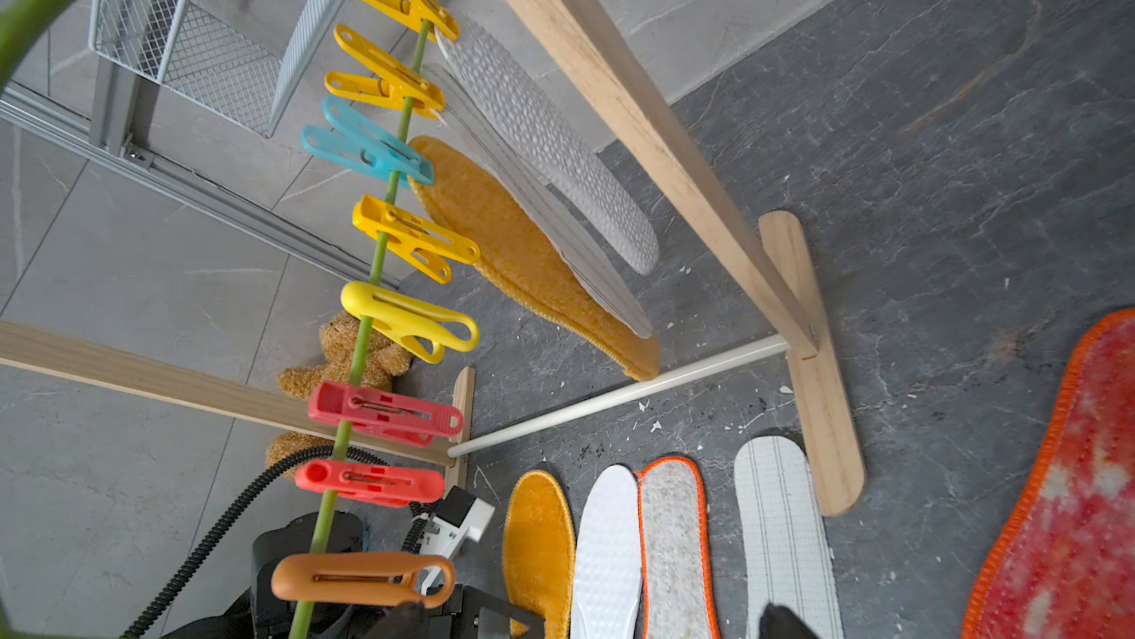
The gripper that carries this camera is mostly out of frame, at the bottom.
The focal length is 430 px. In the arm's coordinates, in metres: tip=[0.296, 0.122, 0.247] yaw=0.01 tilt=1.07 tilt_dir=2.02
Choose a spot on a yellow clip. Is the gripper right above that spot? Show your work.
Yellow clip: at (398, 85)
Spot straight below the gripper: (843, 612)
Error right in the image ~ -0.097 m
Error up in the image ~ 0.220 m
Image right, in the arm's axes = (cos(yaw), sin(yaw)) = (cos(0.01), sin(0.01)) = (1.000, 0.010)
Image up, in the arm's axes = (-sin(yaw), cos(yaw)) = (-0.010, 1.000)
Move = error right * image right + error up * image up = -0.097 * (1.000, 0.010) + 0.220 * (-0.010, 1.000) = (-0.099, 0.219) m
New position = tip + move = (0.296, 0.122) + (-0.099, 0.219) = (0.197, 0.341) m
Length of the move = sqrt((-0.099)**2 + 0.219**2) = 0.240 m
Lined up (within 0.02 m)? 0.240 >= 0.02, so no
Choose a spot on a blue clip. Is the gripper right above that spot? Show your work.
Blue clip: at (359, 147)
Spot straight below the gripper: (843, 612)
Error right in the image ~ -0.107 m
Error up in the image ~ 0.181 m
Image right, in the arm's axes = (cos(yaw), sin(yaw)) = (cos(0.01), sin(0.01)) = (1.000, 0.010)
Image up, in the arm's axes = (-sin(yaw), cos(yaw)) = (-0.010, 1.000)
Move = error right * image right + error up * image up = -0.107 * (1.000, 0.010) + 0.181 * (-0.010, 1.000) = (-0.109, 0.180) m
New position = tip + move = (0.296, 0.122) + (-0.109, 0.180) = (0.187, 0.302) m
Length of the move = sqrt((-0.109)**2 + 0.180**2) = 0.210 m
Lined up (within 0.02 m)? 0.210 >= 0.02, so no
